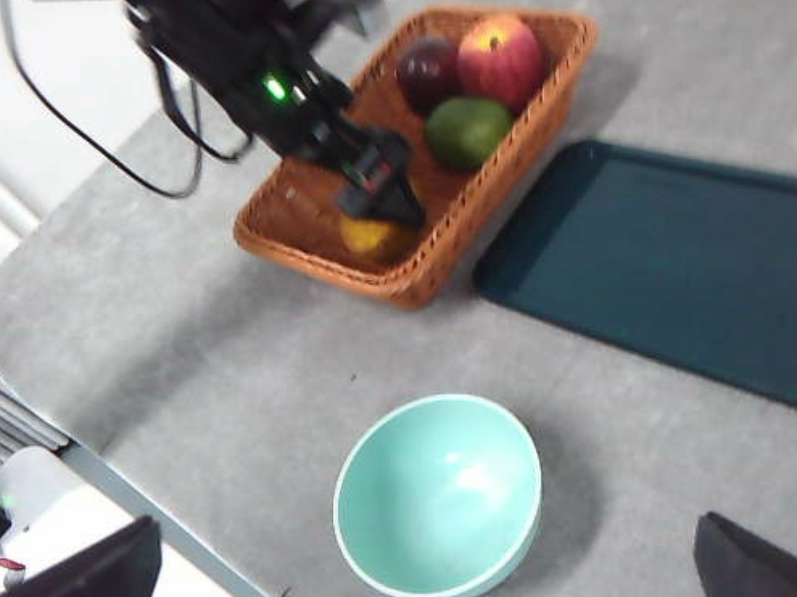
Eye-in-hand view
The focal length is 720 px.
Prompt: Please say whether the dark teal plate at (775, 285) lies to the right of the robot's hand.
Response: Yes

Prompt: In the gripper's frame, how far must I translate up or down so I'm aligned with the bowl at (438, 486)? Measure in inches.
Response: down by 6.4

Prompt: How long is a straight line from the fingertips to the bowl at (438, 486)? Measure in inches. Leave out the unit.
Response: 13.1

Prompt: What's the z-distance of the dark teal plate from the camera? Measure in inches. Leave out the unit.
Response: 17.9

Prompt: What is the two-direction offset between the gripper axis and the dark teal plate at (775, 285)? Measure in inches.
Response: right by 8.5, then down by 1.9

